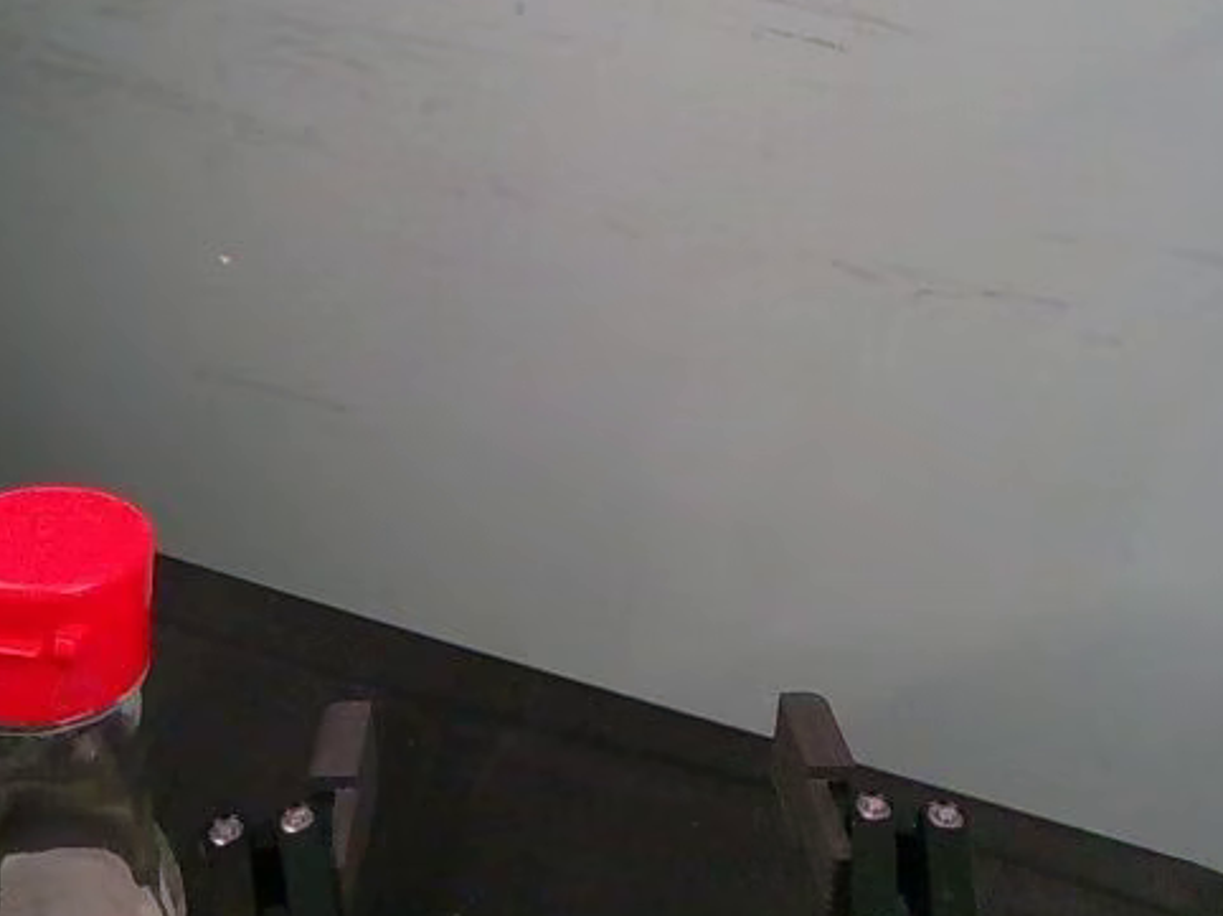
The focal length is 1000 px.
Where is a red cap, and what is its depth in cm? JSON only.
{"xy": [41, 569], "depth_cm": 13.3}
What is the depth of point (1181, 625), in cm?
64.1
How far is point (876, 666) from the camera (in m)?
0.693
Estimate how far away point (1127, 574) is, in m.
0.637
